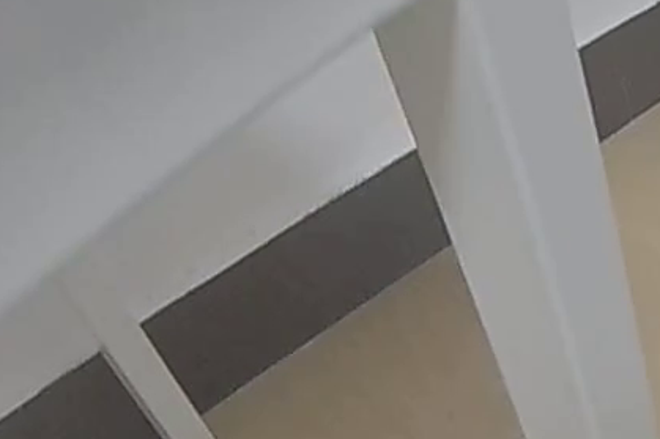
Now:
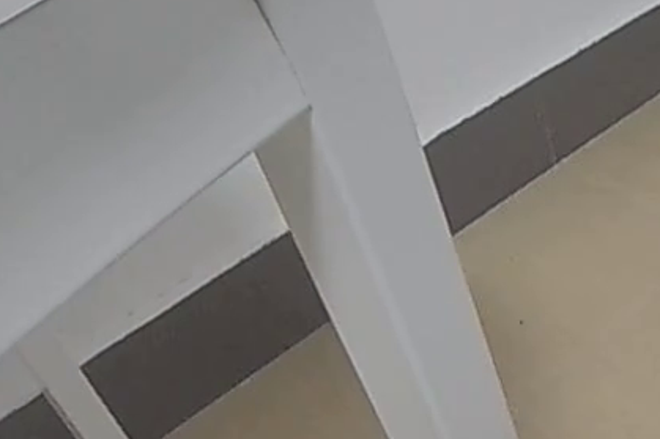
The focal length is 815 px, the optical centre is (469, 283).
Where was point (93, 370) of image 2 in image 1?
[153, 328]
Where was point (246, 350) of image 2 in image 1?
[311, 310]
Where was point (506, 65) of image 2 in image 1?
[584, 15]
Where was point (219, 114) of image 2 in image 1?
out of view
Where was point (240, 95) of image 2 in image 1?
out of view
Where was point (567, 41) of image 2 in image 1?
out of view
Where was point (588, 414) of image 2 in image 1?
out of view
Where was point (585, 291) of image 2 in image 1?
out of view
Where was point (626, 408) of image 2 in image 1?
out of view
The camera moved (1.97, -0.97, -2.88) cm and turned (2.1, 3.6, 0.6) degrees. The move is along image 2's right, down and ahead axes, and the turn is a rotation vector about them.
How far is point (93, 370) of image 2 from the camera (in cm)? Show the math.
In image 1: (153, 328)
Lens distortion: too large to triangulate
Estimated depth ≈ 55.8 cm
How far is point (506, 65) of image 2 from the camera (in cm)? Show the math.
In image 1: (584, 15)
Lens distortion: too large to triangulate
Estimated depth ≈ 69.8 cm
